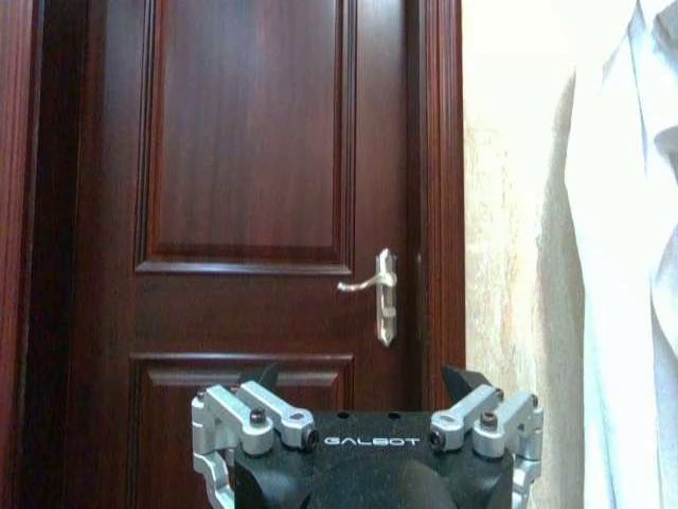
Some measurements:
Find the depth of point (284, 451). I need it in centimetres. 12.9 cm.
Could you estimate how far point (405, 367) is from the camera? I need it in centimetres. 69.8 cm.
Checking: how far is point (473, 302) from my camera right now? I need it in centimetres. 62.8 cm.
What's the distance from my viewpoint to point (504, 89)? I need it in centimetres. 65.9 cm.
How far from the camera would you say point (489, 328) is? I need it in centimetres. 62.6 cm.
